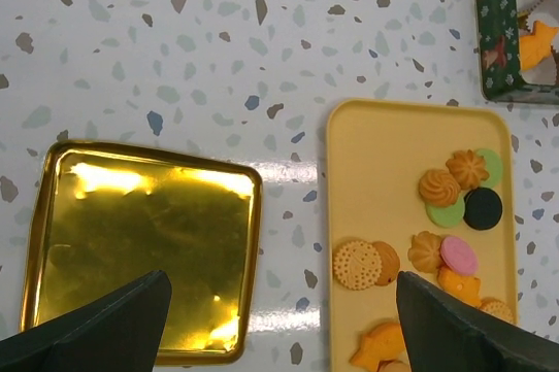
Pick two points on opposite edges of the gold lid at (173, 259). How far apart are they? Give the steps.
Actual size ~ 18.2 cm
Opposite edges: (30, 235), (254, 274)
Size in pixels = sqrt((254 - 30)**2 + (274 - 235)**2) = 227 px
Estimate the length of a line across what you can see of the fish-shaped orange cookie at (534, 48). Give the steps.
Actual size ~ 5.5 cm
Opposite edges: (527, 70), (543, 21)
Size in pixels = sqrt((543 - 527)**2 + (70 - 21)**2) = 52 px
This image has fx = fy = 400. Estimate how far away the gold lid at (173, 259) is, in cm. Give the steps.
Depth = focal length * actual size / size in pixels = 400 * 18.2 / 227 = 32.1 cm
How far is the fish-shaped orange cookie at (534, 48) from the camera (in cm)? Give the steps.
Depth = focal length * actual size / size in pixels = 400 * 5.5 / 52 = 42.3 cm
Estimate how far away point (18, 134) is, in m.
0.317
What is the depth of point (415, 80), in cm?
42.8
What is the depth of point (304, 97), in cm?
39.0
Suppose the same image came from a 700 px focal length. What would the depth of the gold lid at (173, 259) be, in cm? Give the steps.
Depth = focal length * actual size / size in pixels = 700 * 18.2 / 227 = 56.1 cm
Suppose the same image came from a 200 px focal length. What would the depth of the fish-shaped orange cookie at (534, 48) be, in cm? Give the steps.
Depth = focal length * actual size / size in pixels = 200 * 5.5 / 52 = 21.2 cm
